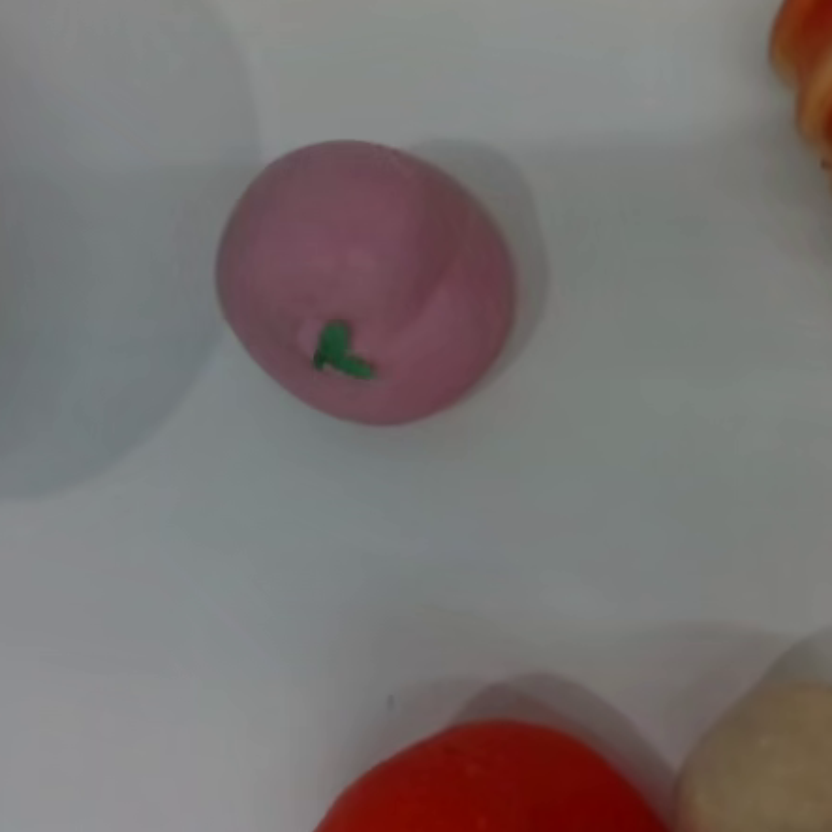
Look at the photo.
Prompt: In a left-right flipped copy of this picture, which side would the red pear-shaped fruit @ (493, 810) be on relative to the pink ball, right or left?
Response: Left.

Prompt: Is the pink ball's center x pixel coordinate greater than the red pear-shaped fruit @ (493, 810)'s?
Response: No.

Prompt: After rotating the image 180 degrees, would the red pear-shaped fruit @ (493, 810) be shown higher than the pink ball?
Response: Yes.

